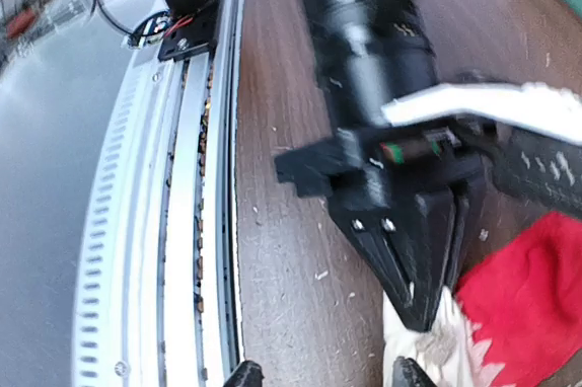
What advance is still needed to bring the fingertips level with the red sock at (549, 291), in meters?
0.061 m.
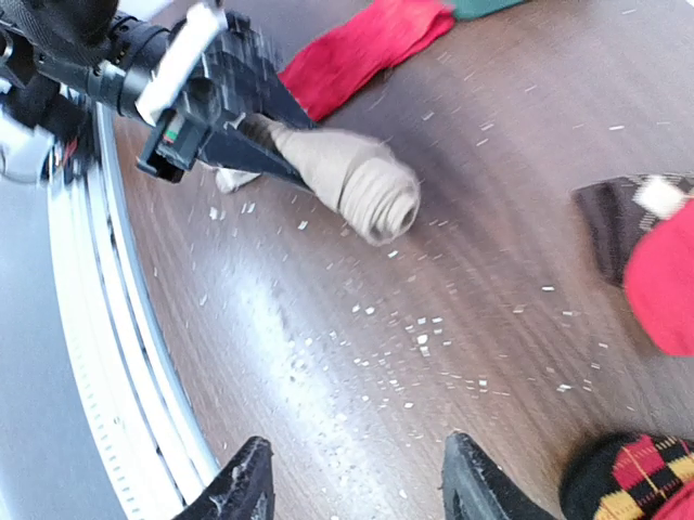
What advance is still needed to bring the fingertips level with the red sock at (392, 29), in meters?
0.294 m.
